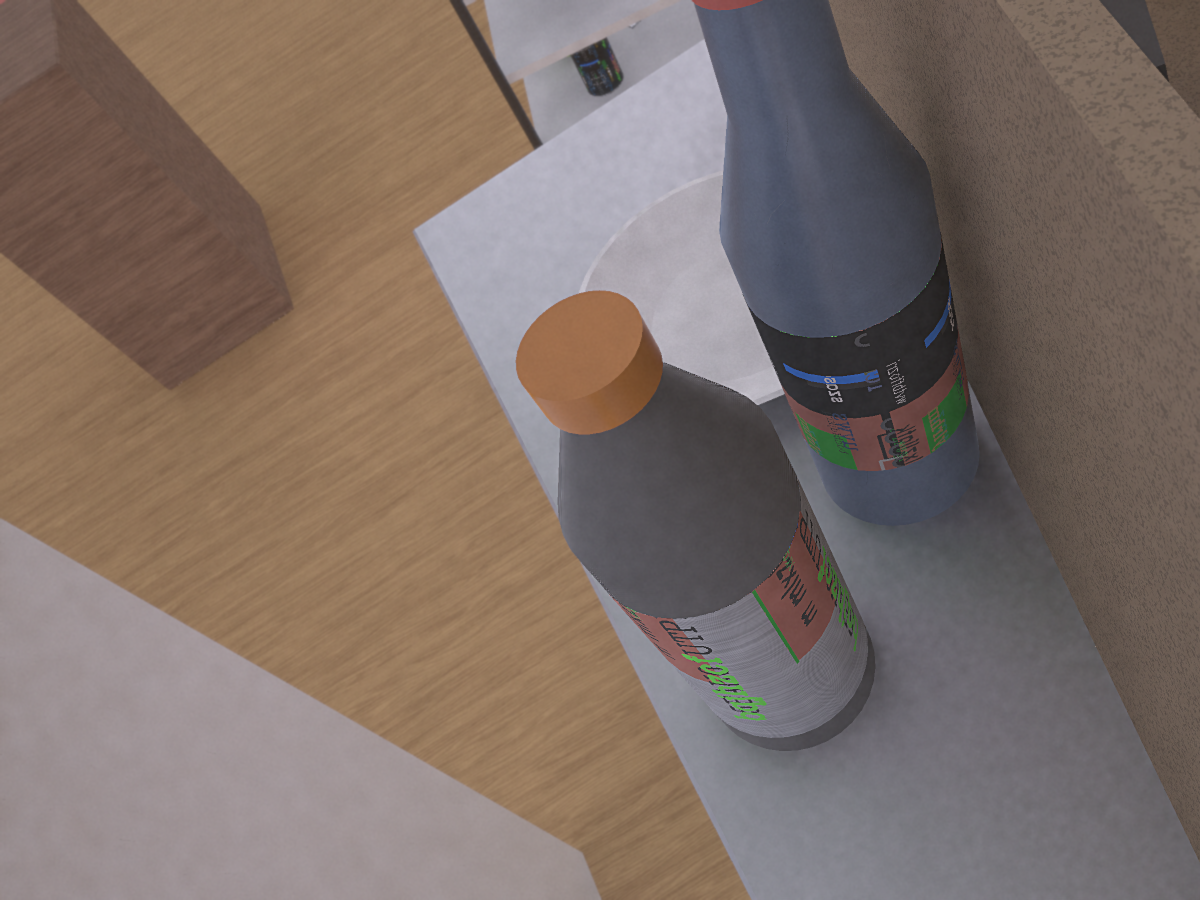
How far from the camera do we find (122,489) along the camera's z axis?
2.13 meters

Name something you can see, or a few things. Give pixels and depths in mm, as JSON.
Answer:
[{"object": "bottle", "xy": [697, 526], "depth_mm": 240}]

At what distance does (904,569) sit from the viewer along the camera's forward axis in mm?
368

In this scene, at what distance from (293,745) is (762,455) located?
0.67m

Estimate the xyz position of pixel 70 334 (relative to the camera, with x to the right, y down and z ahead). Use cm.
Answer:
(-133.1, -29.0, 255.8)

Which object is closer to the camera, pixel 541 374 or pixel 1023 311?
pixel 541 374

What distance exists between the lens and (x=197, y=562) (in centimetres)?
192.5

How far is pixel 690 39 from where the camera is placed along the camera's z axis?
1694 millimetres

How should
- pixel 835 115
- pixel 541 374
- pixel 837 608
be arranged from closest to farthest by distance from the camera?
pixel 541 374, pixel 835 115, pixel 837 608

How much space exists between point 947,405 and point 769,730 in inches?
4.76

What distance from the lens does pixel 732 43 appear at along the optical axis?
0.23 m

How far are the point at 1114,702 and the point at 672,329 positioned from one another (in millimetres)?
239

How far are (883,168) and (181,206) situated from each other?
1983 millimetres

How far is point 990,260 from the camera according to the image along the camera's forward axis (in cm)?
27.3

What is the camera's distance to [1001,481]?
0.37m

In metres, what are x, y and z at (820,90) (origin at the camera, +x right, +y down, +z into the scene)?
(0.053, -0.086, 0.243)

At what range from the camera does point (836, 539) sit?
385mm

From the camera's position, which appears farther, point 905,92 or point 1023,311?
point 905,92
